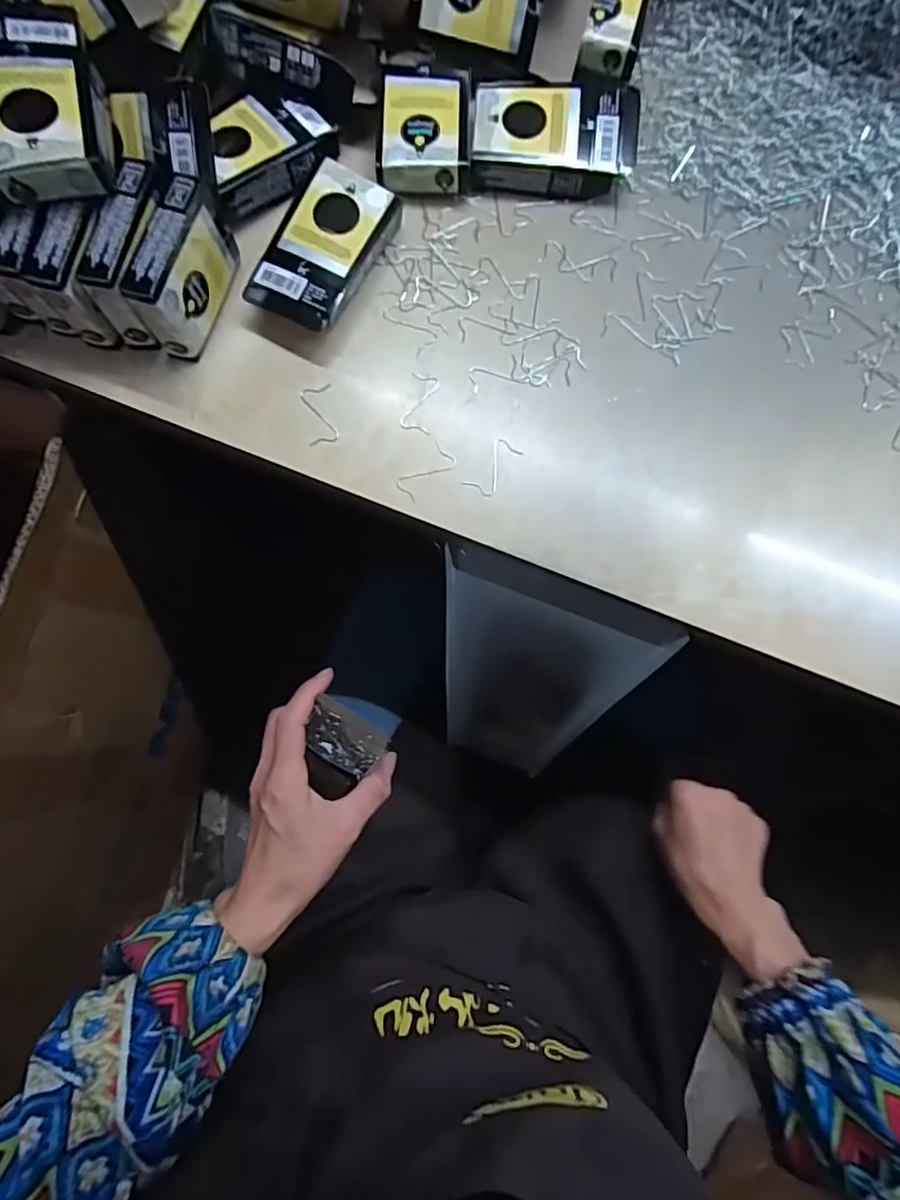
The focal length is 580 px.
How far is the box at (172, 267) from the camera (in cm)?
31.7
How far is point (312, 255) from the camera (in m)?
0.33
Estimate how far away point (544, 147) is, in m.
0.34
